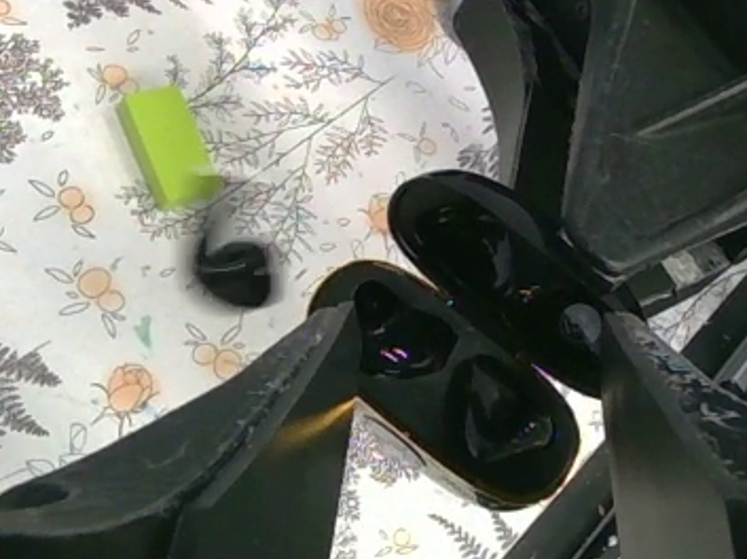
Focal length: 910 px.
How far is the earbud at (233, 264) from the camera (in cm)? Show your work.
Actual size: about 4.0 cm
Edges: (201, 232), (268, 300)
Apparent size = sqrt((268 - 201)^2 + (300 - 232)^2) = 95 px
Depth = focal length * actual size / apparent size = 910 * 4.0 / 95 = 38.3 cm
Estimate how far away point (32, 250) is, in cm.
35.0
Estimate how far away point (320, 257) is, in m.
0.408
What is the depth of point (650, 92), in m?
0.182
